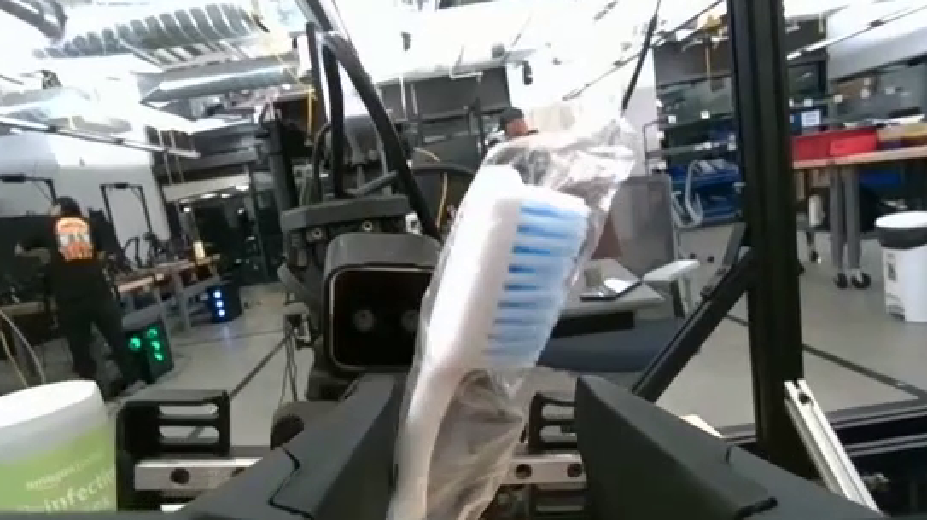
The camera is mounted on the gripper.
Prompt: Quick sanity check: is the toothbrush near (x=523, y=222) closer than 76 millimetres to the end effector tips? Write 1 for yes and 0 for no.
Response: 1

